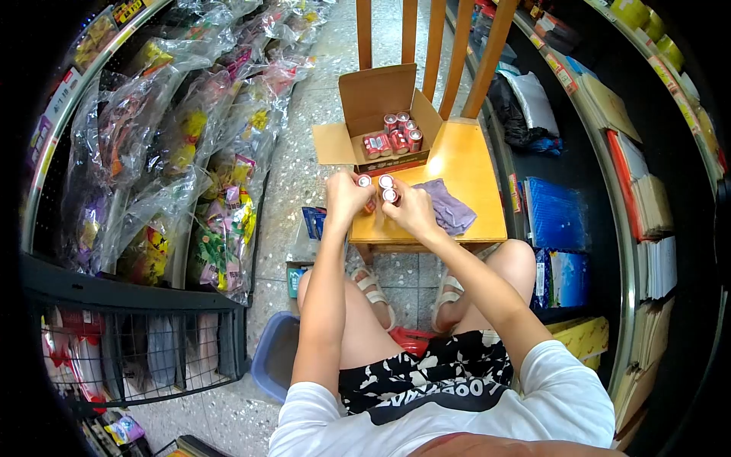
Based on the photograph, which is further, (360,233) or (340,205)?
(360,233)

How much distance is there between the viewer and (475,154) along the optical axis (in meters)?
0.576

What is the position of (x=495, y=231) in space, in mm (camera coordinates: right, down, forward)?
(281, -2, 505)

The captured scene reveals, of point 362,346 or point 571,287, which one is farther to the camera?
point 571,287

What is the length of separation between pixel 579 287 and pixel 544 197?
0.374 meters

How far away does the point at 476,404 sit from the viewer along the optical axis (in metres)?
0.220

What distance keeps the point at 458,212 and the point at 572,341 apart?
60.0 cm

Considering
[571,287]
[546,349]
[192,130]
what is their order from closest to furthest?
[546,349], [192,130], [571,287]

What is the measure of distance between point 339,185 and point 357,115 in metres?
0.223

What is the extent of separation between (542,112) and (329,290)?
100.4 centimetres

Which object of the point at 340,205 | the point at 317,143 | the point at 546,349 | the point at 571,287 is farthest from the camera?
the point at 571,287

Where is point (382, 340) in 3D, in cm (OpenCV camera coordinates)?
(1.4, 23.5, 47.3)

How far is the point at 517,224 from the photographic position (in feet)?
2.575

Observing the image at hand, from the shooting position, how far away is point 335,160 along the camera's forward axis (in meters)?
0.471

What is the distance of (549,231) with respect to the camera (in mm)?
669

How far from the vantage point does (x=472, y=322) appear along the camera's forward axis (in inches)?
19.45

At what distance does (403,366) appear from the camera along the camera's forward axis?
471 mm

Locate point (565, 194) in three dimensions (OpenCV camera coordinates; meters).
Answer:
(0.773, -0.155, 0.714)

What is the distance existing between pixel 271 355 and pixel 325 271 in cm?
66.8

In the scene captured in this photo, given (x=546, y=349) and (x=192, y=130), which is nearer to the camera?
(x=546, y=349)

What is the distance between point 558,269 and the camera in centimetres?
63.0

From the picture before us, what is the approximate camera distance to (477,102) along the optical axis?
1.738ft

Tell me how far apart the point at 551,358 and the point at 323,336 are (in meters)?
0.328
